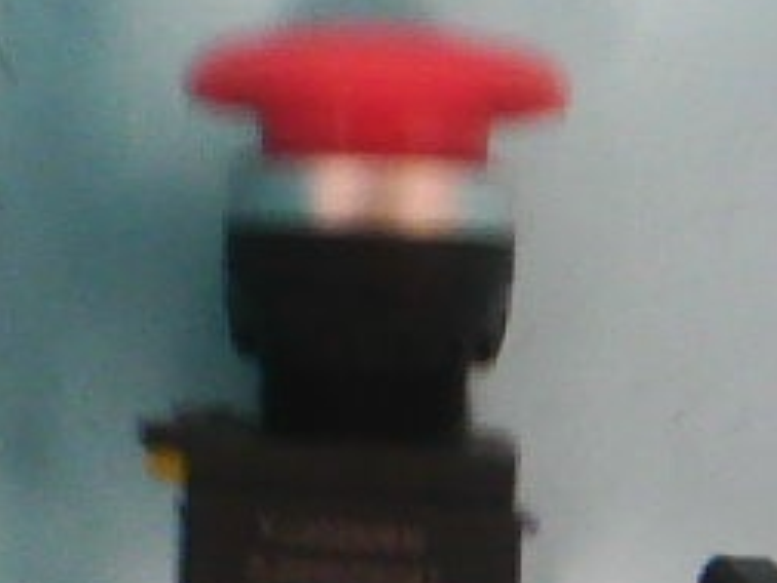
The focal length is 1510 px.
**Question:** I'm curious how wide the red cap is.
**Answer:** Approx. 0.012 metres.

**Question:** Length of the red cap (longest side)?
**Answer:** Approx. 0.038 metres.

**Question:** How far does the camera sit from the red cap?
**Answer:** Approx. 0.143 metres.

